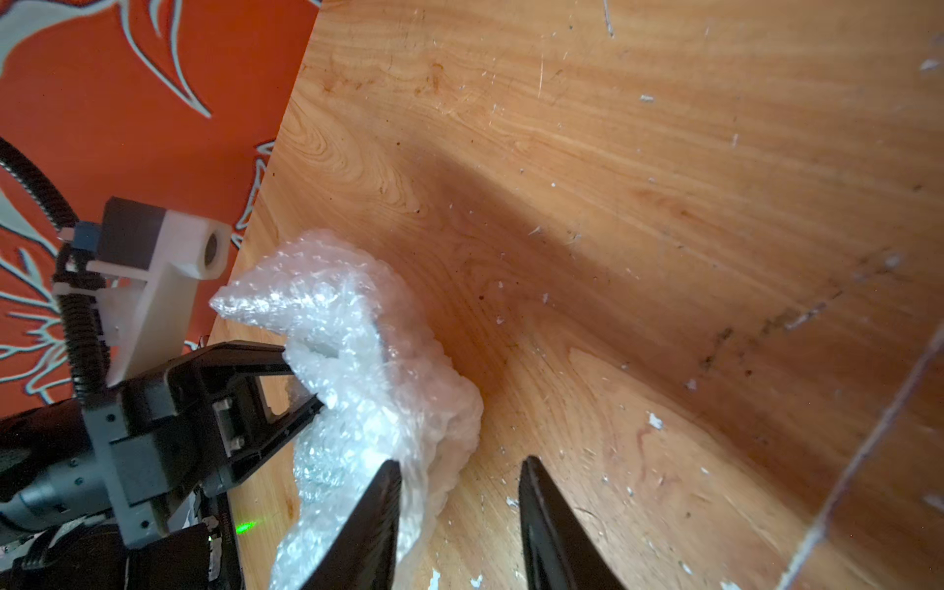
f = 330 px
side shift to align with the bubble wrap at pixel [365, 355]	Left 4cm.
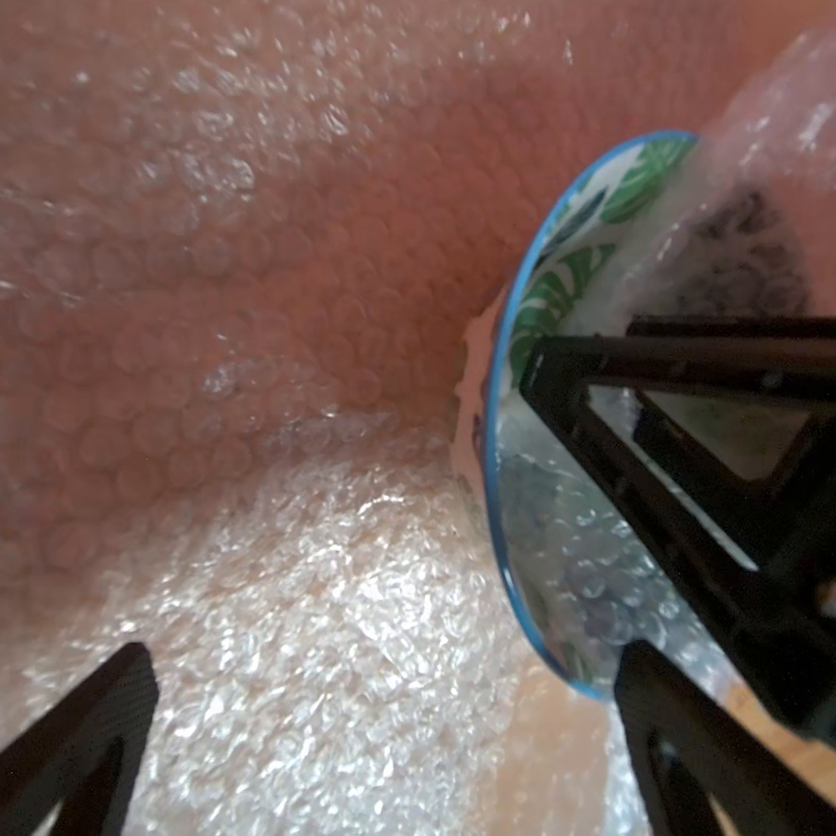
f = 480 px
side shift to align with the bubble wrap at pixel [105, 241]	Left 6cm.
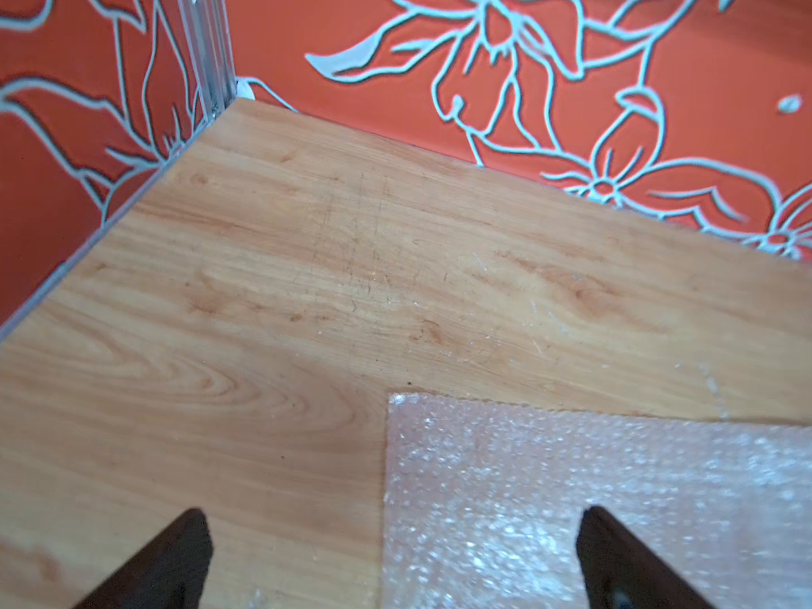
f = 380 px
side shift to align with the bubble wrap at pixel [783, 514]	Right 28cm.
